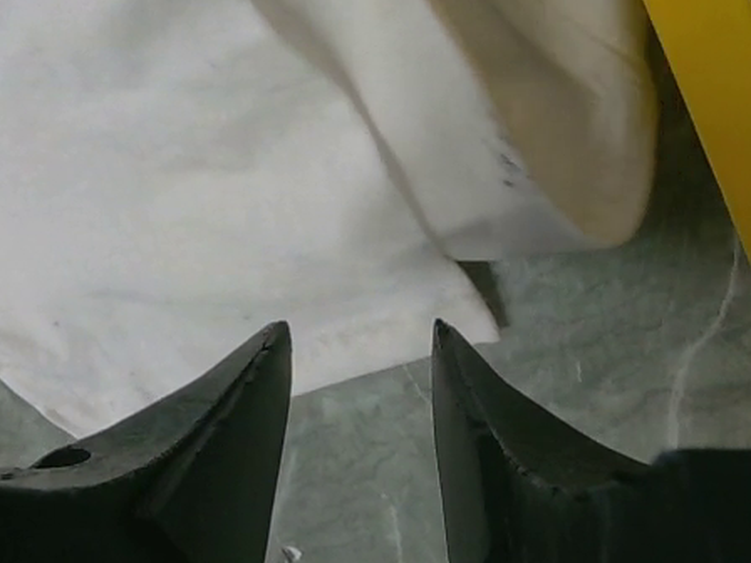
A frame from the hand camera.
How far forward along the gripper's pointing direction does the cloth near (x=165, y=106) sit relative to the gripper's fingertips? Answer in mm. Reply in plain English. The forward offset of the cloth near (x=165, y=106) from the gripper's fingertips along the tool axis is 64 mm.
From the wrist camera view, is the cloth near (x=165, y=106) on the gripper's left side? yep
